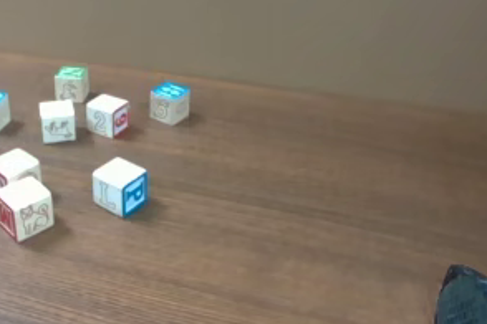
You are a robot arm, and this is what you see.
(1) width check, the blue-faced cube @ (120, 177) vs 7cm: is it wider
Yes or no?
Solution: no
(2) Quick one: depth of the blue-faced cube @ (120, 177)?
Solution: 39.9cm
